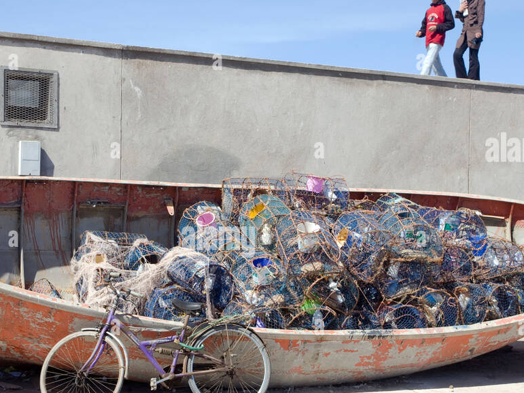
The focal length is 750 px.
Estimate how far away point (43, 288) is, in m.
7.910
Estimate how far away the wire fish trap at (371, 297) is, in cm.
761.7
